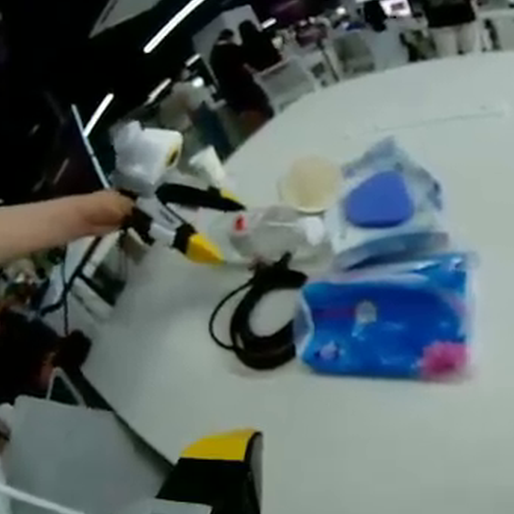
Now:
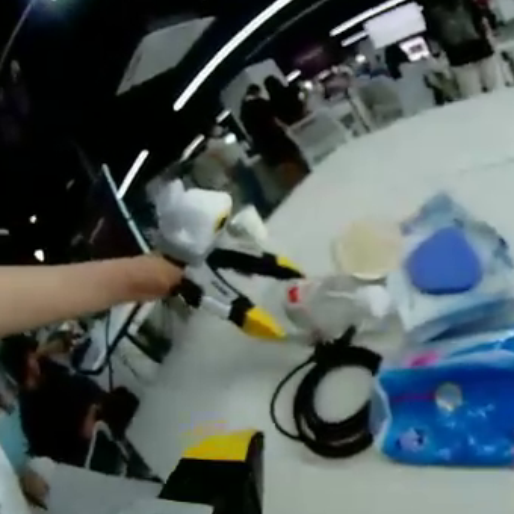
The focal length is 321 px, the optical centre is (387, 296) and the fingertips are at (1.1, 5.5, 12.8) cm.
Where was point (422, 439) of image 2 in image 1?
[339, 351]
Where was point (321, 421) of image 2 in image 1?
[253, 335]
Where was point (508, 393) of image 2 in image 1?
[418, 313]
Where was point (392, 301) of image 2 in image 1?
[326, 232]
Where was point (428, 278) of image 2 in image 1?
[361, 214]
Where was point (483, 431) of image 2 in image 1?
[393, 346]
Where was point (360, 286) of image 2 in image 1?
[301, 217]
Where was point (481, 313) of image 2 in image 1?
[404, 245]
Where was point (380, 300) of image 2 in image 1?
[315, 229]
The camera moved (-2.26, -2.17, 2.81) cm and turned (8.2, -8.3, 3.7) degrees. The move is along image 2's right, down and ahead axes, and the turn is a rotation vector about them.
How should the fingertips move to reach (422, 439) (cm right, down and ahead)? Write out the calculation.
Match in image 1: (339, 351)
Lens distortion: too large to triangulate
Depth by eye ~ 20.4 cm
Right of the camera ~ 2.4 cm
Down from the camera ~ 9.8 cm
From the fingertips = (right, down, depth) - fingertips = (2.4, 9.8, 20.4) - (1.1, 5.5, 12.8) = (1.3, 4.3, 7.6) cm
Would closing now pinch that exact spot? no
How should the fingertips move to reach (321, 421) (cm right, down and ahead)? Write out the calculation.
Match in image 1: (253, 335)
Lens distortion: too large to triangulate
Depth by eye ~ 25.6 cm
Right of the camera ~ -5.7 cm
Down from the camera ~ 10.7 cm
From the fingertips = (right, down, depth) - fingertips = (-5.7, 10.7, 25.6) - (1.1, 5.5, 12.8) = (-6.8, 5.2, 12.8) cm
Would closing now pinch that exact spot? no
